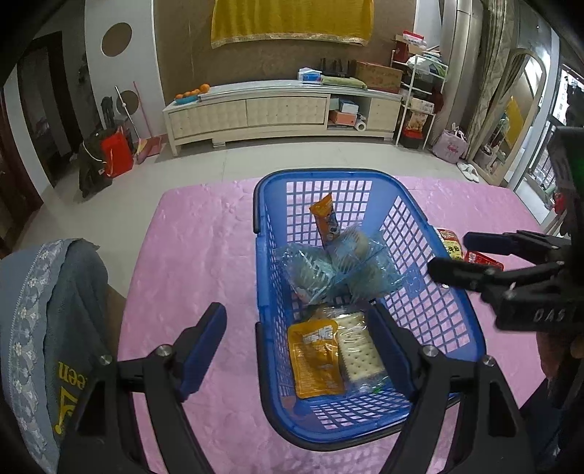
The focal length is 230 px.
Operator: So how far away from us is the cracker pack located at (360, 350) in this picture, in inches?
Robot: The depth is 8.5 in.
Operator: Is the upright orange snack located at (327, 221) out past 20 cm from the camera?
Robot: Yes
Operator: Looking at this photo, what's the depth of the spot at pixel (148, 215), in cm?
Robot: I'd estimate 101.1 cm.
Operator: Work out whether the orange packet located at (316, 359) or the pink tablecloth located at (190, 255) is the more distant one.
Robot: The farther one is the pink tablecloth.
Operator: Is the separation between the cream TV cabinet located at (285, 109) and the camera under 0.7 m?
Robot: No
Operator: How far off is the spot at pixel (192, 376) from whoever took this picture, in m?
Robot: It's about 0.067 m away.
